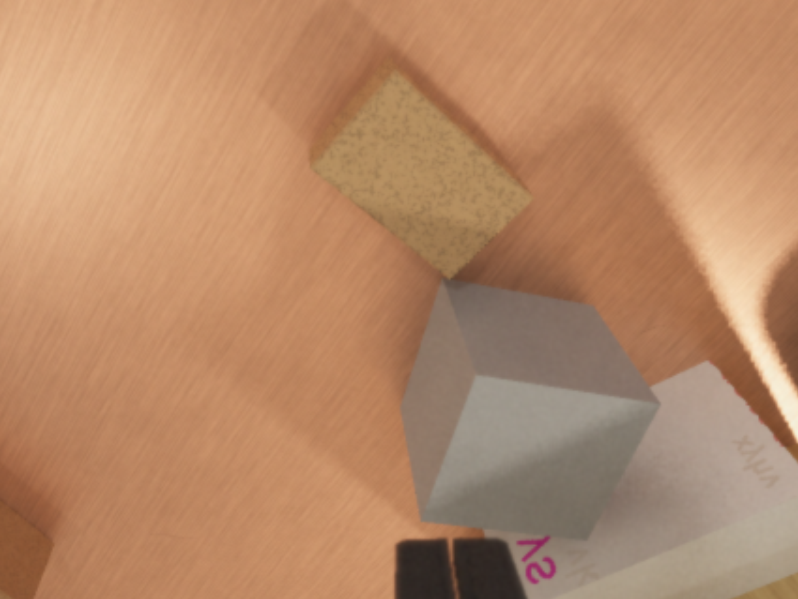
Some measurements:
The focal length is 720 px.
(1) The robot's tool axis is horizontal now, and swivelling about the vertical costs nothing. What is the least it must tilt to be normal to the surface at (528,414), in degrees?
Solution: 90
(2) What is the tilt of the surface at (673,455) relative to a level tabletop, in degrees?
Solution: 90
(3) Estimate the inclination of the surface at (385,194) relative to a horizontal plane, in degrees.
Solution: 0
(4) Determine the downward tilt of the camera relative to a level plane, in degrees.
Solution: 60
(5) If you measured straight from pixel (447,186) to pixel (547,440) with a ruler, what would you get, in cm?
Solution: 7.5
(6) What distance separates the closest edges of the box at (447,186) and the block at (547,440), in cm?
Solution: 0.8
